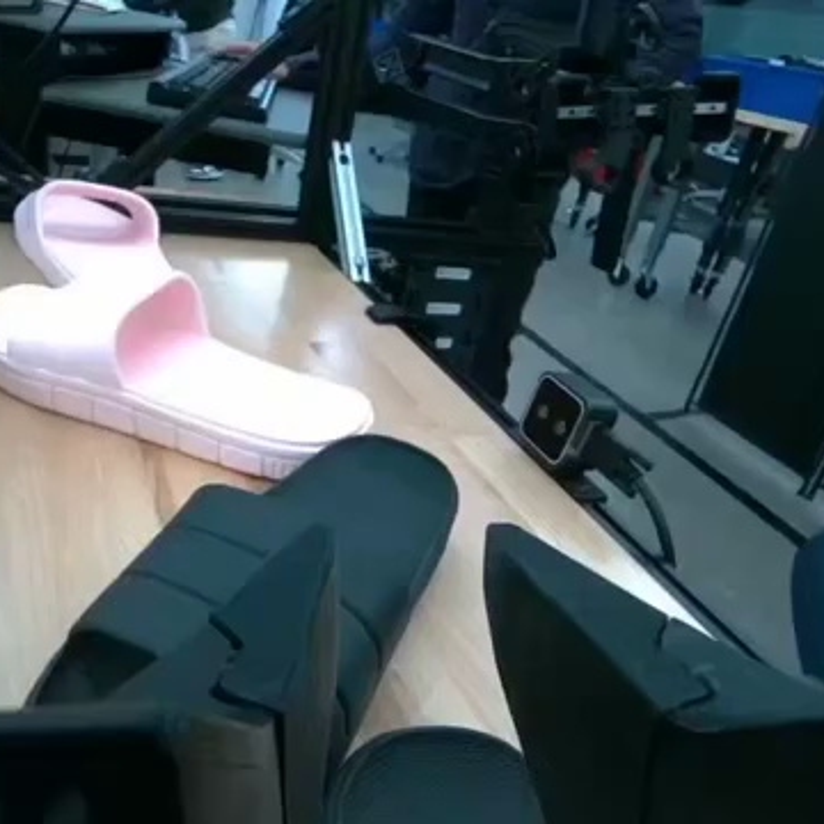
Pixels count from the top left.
1. Moving forward 20 centimeters along where it's aimed, does the hand stay short of the pink slide at [99, 351]?
yep
2. Based on this wrist cam shot, is the pink slide at [99, 351] left of where the TCP is now?
yep
